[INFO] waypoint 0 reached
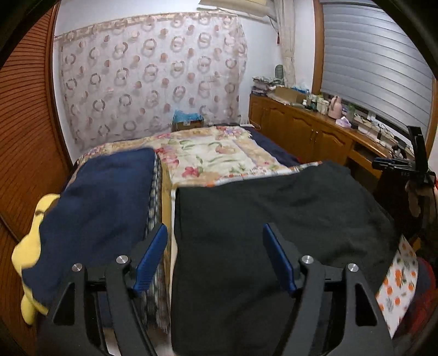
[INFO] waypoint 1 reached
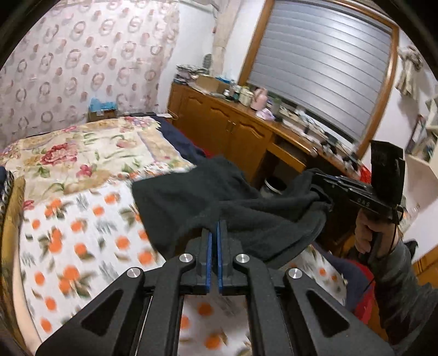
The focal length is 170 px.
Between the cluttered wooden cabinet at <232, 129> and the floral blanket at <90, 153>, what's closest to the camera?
the floral blanket
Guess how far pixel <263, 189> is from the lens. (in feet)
5.0 feet
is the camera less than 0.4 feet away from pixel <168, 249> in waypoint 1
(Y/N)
N
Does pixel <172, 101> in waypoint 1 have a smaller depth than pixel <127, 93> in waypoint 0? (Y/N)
N
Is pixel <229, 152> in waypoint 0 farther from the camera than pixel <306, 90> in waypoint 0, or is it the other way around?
pixel <306, 90> in waypoint 0
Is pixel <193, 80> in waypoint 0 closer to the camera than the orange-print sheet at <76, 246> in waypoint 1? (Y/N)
N
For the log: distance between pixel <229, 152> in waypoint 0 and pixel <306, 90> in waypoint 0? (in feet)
4.6 feet
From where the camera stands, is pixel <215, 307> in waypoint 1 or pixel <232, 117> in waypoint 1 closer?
pixel <215, 307> in waypoint 1
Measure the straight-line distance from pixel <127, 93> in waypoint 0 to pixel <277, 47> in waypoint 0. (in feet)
6.8 feet
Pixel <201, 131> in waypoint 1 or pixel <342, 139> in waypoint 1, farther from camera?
pixel <201, 131> in waypoint 1
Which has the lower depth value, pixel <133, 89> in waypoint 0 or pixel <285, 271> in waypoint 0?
pixel <285, 271> in waypoint 0
